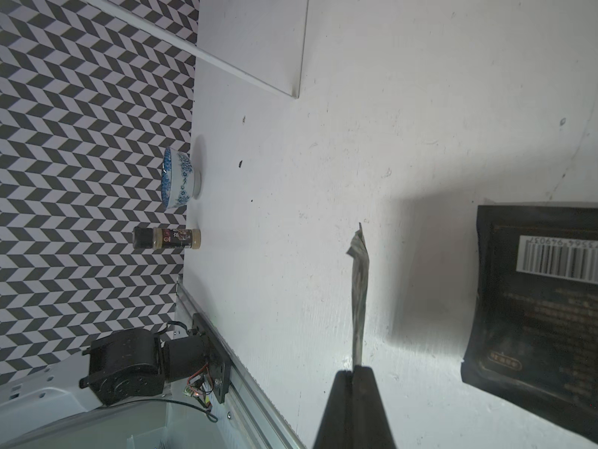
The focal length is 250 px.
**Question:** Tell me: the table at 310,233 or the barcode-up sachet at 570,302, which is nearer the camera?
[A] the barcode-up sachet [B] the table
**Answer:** A

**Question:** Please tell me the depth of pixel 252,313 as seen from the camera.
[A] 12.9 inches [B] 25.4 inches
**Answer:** A

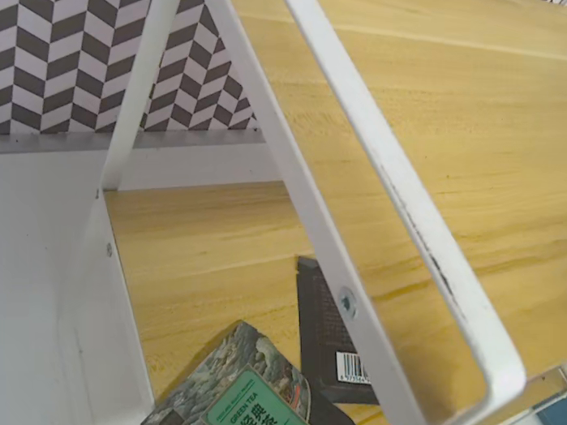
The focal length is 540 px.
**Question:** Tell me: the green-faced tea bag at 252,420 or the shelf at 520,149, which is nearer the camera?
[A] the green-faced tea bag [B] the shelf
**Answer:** B

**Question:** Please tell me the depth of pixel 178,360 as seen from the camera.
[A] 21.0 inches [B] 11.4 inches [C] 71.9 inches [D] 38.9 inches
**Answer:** B

